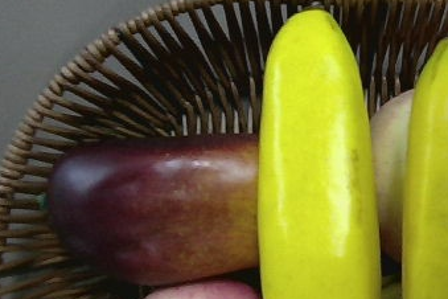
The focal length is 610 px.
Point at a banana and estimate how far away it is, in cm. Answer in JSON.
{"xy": [317, 218], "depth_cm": 19.7}
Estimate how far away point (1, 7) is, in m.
0.288
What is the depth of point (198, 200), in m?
0.228
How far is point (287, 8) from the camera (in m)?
0.253
